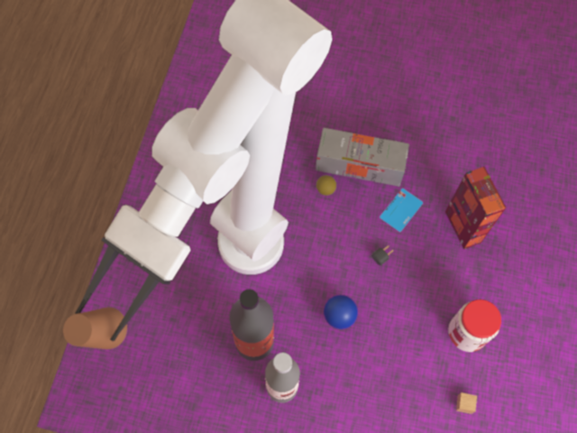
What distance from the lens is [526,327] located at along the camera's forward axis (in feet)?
4.857

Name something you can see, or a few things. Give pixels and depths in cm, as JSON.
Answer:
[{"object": "cup", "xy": [95, 328], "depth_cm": 111.0}, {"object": "block", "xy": [466, 403], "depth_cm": 139.2}]

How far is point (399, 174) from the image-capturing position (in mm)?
1544

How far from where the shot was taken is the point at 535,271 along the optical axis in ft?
5.006

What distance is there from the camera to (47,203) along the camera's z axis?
2419 mm

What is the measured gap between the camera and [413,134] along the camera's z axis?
5.393 ft

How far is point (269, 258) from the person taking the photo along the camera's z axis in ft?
4.894

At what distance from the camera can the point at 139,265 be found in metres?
1.135

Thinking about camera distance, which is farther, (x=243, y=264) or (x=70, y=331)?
(x=243, y=264)

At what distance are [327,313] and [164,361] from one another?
12.96 inches

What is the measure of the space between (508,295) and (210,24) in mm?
907

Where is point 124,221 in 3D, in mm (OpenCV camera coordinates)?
(-252, 8, 1148)

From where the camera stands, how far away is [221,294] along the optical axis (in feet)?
4.914

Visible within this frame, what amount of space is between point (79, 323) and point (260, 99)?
0.427 m

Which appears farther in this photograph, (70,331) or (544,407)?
(544,407)

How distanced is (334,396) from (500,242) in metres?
0.474

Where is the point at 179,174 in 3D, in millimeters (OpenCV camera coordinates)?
(-161, -62, 1107)

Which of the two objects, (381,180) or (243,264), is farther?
(381,180)
